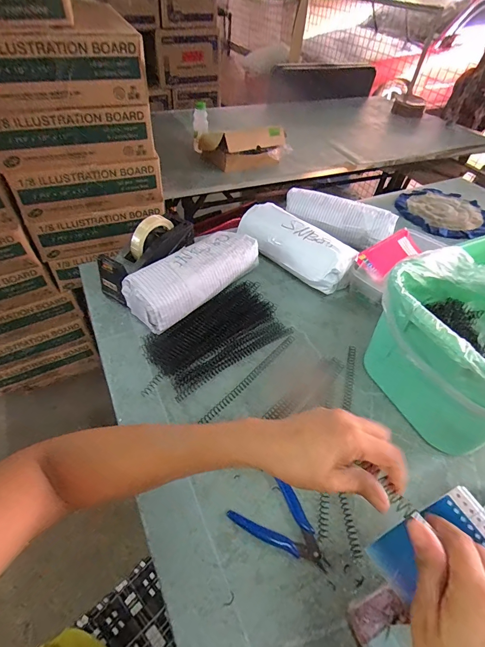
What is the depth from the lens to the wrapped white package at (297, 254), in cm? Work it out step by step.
Opposite edges: (242, 216), (348, 280)
Actual size across the line of sight ≈ 26.6 cm
Size in the image = sqrt((348 - 242)^2 + (280 - 216)^2) = 124 px
Focal length ≈ 330 px
Distance from the camera = focal length * actual size / size in the image = 330 * 26.6 / 124 = 70.8 cm
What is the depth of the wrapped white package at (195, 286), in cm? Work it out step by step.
Opposite edges: (134, 315), (248, 236)
Actual size across the line of sight ≈ 26.8 cm
Size in the image = sqrt((248 - 134)^2 + (315 - 236)^2) = 139 px
Distance from the camera = focal length * actual size / size in the image = 330 * 26.8 / 139 = 63.6 cm
